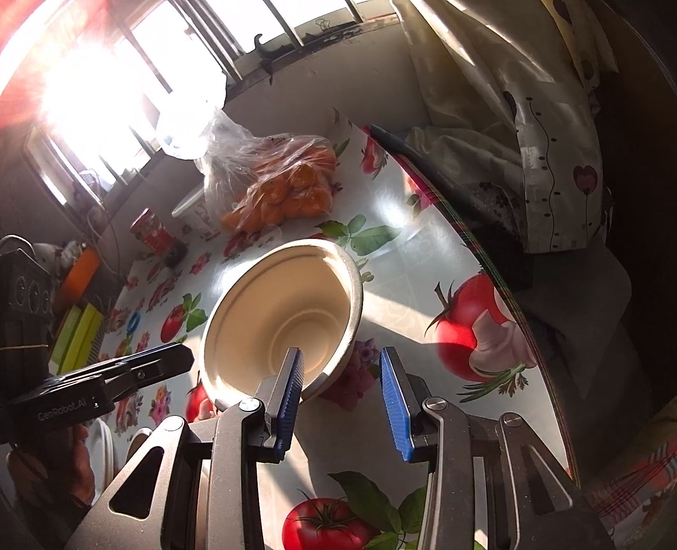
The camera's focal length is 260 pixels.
Would the spot at (243, 224) be farther from the viewpoint than the spot at (408, 248)? (Y/N)
Y.
I need the actual distance from the spot at (125, 189) to the spot at (243, 224), not the on-screen one.
50.1 cm.
Which one is deeper in the image, the spot at (393, 126) or the spot at (325, 287)?
The spot at (393, 126).
Say whether the spot at (404, 84) is located less than 21 cm from the camera that shot this. (Y/N)
N.
In this picture, how far from the camera is the spot at (249, 247)?
35.2 cm.
What is the distance between the camera and the spot at (125, 189)?
49.5 cm.
Please estimate how far the spot at (325, 287) lies from the spot at (249, 247).
20.4 cm.
